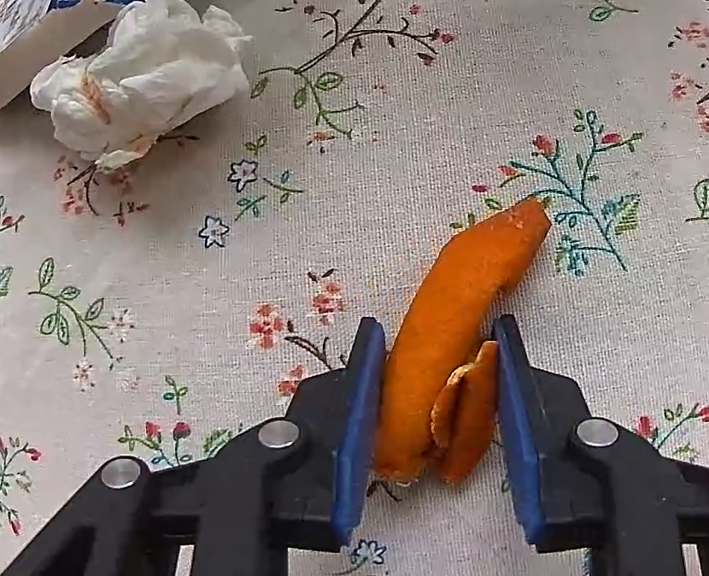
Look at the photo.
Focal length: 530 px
As seen in the photo, which lies farther from the camera: the flowered tablecloth located at (534, 50) or the orange peel located at (448, 324)?
the flowered tablecloth
What's the camera depth reading for the crumpled white tissue located at (140, 76) in cm?
approximately 12 cm
What depth does the camera see the surface at (327, 543) at in cm?
approximately 7 cm
The surface at (190, 406) — depth in cm?
approximately 14 cm
Tell me the distance from the viewpoint to the surface at (382, 194). Measure in cm.
approximately 14 cm
Depth to the surface at (466, 415), please. Measure in cm.
approximately 11 cm
What's the range from the camera to the surface at (143, 41) in cm?
approximately 12 cm
